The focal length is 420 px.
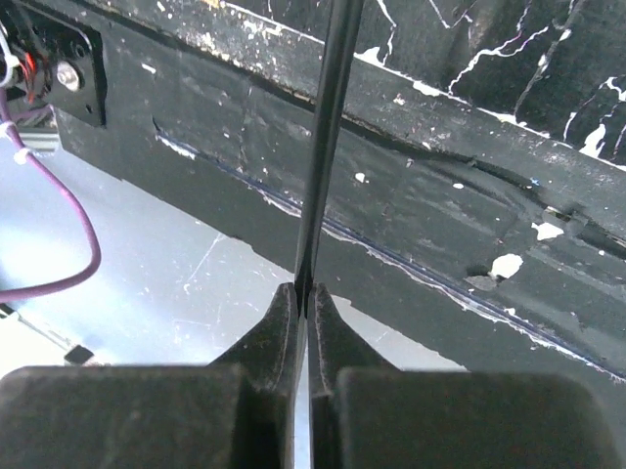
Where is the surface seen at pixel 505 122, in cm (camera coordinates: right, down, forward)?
(8.4, -4.9, 18.5)

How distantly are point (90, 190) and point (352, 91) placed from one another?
10.57 inches

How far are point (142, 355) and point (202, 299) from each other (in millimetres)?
209

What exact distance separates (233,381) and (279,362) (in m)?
0.047

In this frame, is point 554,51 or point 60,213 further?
point 60,213

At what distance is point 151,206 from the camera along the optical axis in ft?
1.106

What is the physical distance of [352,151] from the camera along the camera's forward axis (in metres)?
0.230

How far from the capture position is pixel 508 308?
9.33 inches

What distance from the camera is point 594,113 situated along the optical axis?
166mm

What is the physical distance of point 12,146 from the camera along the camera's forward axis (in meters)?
0.389

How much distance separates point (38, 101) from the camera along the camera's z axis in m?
0.326

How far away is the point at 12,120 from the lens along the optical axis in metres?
0.365

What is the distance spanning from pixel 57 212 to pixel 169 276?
0.469 feet

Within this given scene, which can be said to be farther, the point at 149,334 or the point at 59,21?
the point at 149,334

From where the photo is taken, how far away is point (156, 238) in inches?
14.16

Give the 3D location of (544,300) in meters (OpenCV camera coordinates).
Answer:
(0.123, 0.035, 0.224)

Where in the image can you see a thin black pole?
(328,137)

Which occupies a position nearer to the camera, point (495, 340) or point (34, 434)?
point (34, 434)
